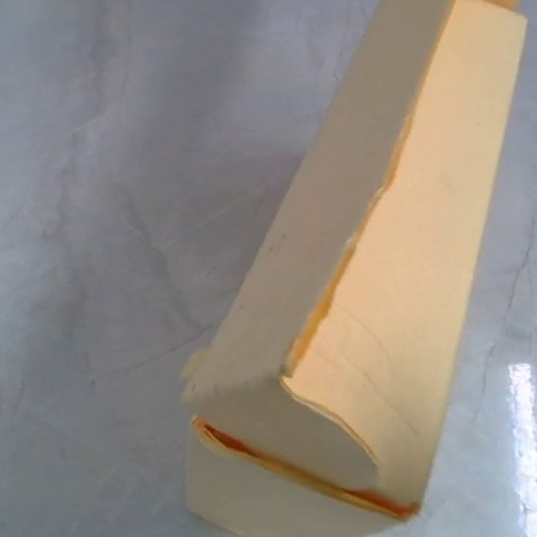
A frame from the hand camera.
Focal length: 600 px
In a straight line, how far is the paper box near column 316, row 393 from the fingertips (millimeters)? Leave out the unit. 10
